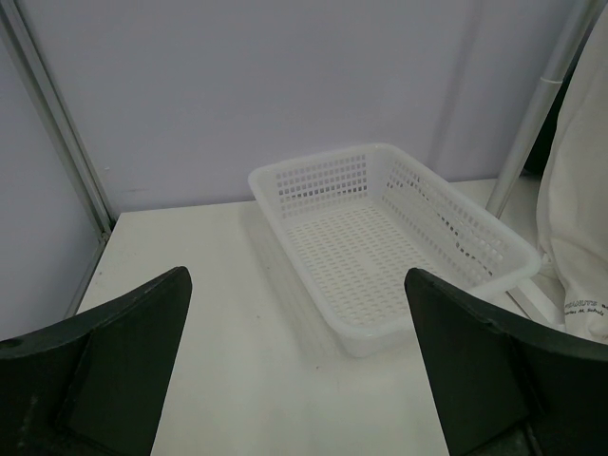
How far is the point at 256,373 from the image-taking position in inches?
16.58

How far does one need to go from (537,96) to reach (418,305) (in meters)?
0.385

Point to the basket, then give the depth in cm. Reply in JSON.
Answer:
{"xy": [314, 171], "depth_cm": 61.5}

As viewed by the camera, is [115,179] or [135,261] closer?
[135,261]

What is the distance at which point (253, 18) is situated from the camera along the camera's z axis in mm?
515

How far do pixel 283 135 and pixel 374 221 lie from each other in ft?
0.699

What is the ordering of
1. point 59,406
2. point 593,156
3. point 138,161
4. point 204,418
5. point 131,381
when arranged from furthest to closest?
point 138,161 > point 593,156 > point 204,418 > point 131,381 > point 59,406

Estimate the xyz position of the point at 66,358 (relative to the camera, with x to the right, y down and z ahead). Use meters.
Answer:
(-0.046, 0.025, 0.071)

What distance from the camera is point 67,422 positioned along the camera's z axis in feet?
0.235

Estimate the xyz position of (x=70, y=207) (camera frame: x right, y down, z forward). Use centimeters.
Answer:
(-37.4, -3.8, 58.5)

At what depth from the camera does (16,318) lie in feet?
1.453

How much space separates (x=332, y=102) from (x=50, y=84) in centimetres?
41.5

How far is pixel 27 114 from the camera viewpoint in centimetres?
49.6

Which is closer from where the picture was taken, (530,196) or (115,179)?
(115,179)

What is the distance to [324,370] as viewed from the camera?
42.2cm

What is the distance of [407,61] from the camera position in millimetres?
578

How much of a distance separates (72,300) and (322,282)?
0.376 metres

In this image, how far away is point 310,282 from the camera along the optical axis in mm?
392
